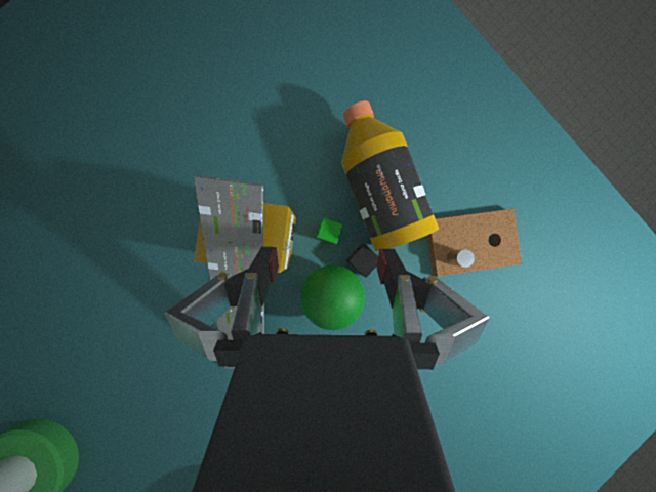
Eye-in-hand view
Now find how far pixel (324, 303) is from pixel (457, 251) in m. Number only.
0.16
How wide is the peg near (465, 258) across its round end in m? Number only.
0.02
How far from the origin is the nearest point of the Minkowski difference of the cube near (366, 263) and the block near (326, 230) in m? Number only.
0.02
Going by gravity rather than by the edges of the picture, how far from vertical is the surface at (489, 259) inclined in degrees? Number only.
90
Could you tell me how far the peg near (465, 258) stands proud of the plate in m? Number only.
0.02
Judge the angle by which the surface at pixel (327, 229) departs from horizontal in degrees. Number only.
0
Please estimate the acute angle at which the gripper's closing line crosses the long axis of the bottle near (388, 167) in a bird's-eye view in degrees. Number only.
68
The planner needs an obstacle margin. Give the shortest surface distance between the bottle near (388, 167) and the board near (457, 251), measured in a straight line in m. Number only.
0.01
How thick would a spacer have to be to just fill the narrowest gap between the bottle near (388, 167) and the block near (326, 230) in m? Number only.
0.02
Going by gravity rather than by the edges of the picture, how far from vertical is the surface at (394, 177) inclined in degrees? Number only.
88
